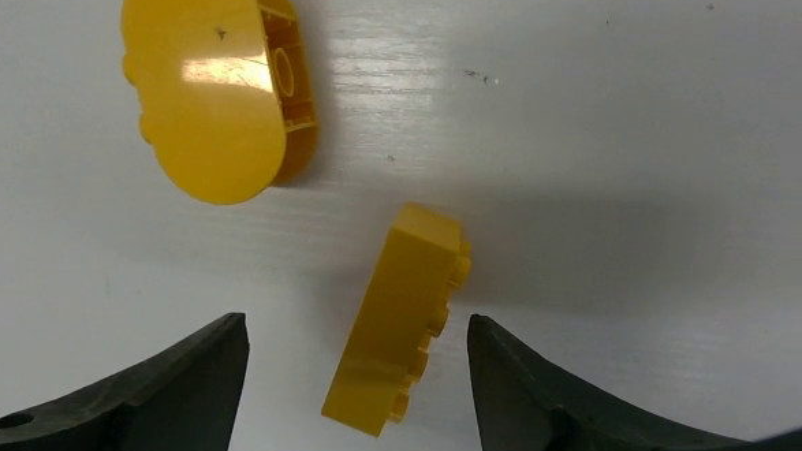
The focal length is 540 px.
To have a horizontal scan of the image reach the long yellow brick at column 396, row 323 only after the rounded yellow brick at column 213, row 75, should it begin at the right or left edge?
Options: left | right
left
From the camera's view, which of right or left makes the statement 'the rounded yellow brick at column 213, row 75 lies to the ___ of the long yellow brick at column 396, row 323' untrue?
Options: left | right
right
